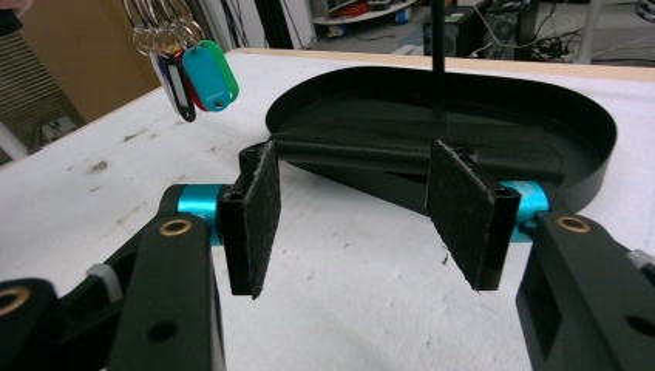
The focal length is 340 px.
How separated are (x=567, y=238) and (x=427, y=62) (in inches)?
16.97

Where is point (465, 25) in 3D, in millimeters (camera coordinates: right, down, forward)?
(606, -698, 1461)

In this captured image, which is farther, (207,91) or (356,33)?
(356,33)

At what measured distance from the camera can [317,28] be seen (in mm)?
2912

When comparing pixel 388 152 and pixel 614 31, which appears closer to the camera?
pixel 388 152

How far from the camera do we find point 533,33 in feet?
5.211

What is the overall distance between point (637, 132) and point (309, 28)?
2.381 m

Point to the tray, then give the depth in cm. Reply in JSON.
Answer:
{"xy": [593, 155], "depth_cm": 23.6}

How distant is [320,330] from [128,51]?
6.164ft

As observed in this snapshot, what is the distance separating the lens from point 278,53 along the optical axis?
2.066 ft

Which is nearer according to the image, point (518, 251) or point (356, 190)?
point (518, 251)

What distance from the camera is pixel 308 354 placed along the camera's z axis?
177 millimetres

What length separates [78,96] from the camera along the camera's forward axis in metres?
1.544

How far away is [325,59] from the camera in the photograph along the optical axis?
0.522 m

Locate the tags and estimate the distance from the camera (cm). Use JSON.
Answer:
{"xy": [192, 70], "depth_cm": 22.1}

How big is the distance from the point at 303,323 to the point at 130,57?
1.873 meters

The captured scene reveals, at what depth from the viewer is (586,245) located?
6.6 centimetres

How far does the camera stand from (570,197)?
192 mm

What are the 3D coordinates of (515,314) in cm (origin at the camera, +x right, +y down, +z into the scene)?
(9.5, 6.6, 16.9)
